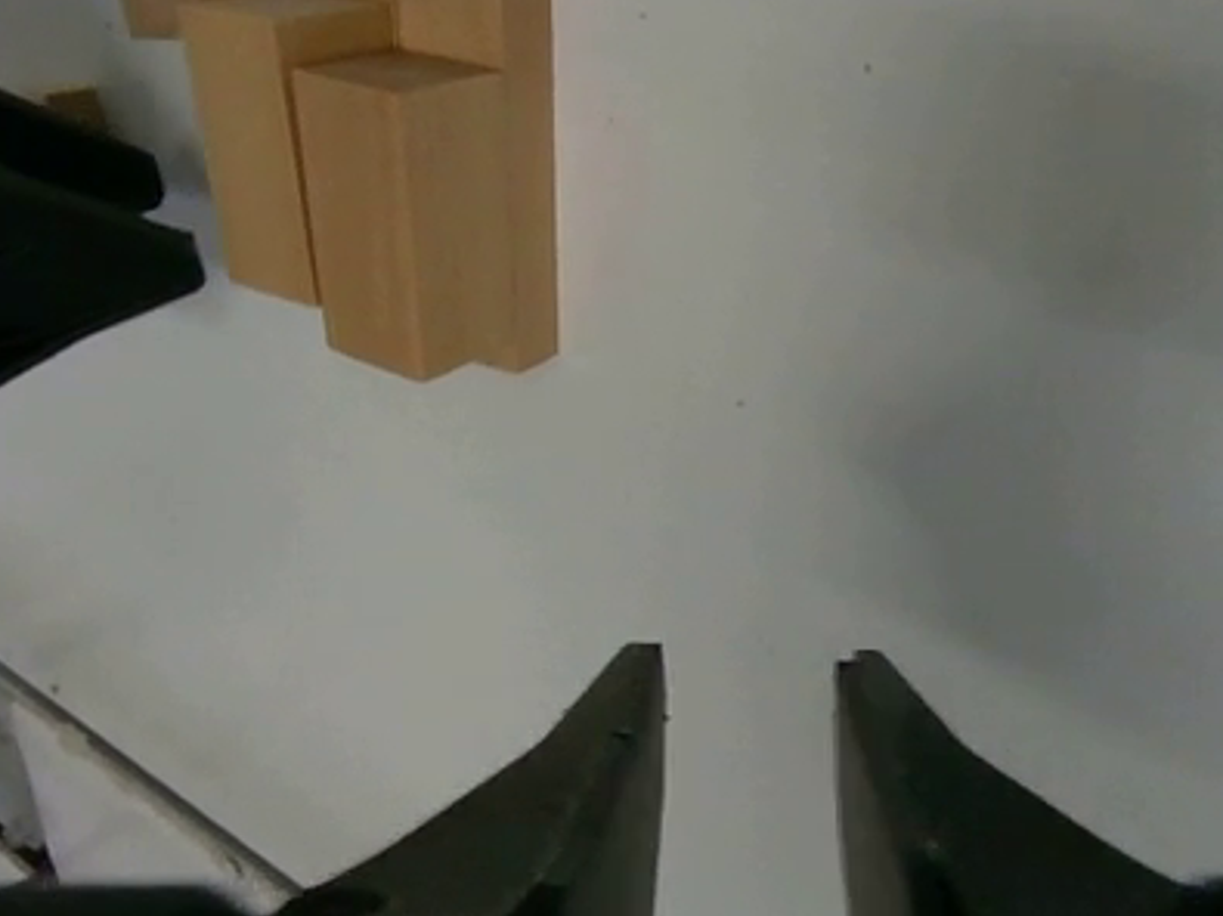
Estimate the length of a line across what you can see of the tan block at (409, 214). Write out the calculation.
Actual size ≈ 3.3 cm
Endpoints: (311, 218), (506, 211)
Size in pixels = √((506 - 311)² + (218 - 211)²) = 195 px
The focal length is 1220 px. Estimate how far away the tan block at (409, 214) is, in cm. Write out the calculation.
Depth = focal length · actual size / size in pixels = 1220 · 3.3 / 195 = 20.6 cm
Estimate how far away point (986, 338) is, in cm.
19.3
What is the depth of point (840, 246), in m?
0.20
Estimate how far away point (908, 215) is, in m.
0.19
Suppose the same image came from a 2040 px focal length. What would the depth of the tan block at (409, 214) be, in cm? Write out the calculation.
Depth = focal length · actual size / size in pixels = 2040 · 3.3 / 195 = 34.5 cm
